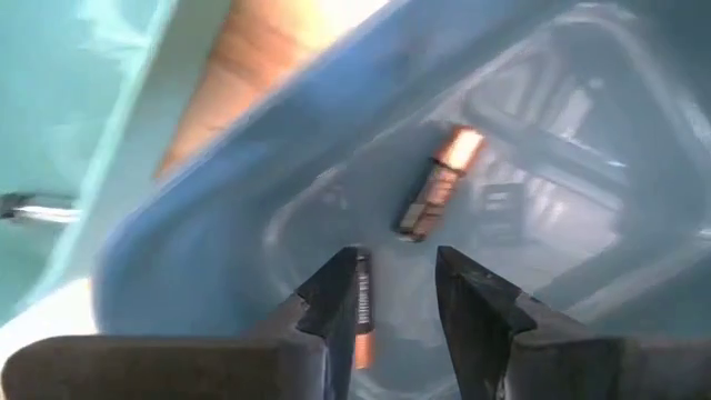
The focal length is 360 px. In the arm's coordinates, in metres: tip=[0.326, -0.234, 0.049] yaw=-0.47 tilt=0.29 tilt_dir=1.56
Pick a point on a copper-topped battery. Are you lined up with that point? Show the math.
Copper-topped battery: pixel (456, 157)
Going straight down, the gripper lands at: (399, 238)
Error right in the picture ≈ 0.022 m
Error up in the picture ≈ 0.034 m
Picture right, in the arm's axes = (cos(yaw), sin(yaw)) = (cos(-0.47), sin(-0.47)) = (0.892, -0.453)
Picture up, in the arm's axes = (-sin(yaw), cos(yaw)) = (0.453, 0.892)
Move = error right × picture right + error up × picture up = 0.022 × (0.892, -0.453) + 0.034 × (0.453, 0.892) = (0.035, 0.020) m
New position = tip + move = (0.326, -0.234) + (0.035, 0.020) = (0.361, -0.214) m
Distance to move = √(0.035² + 0.020²) = 0.040 m
Lined up (within 0.02 m)? 0.040 ≥ 0.02, so no
